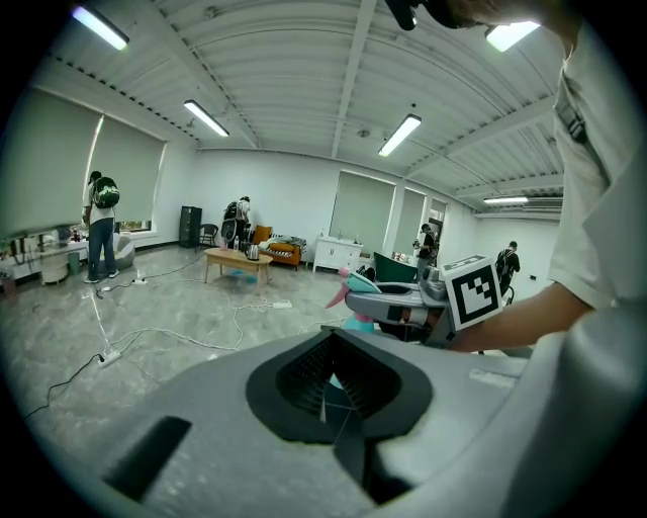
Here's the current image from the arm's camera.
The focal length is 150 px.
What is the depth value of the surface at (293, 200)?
367.2 cm.
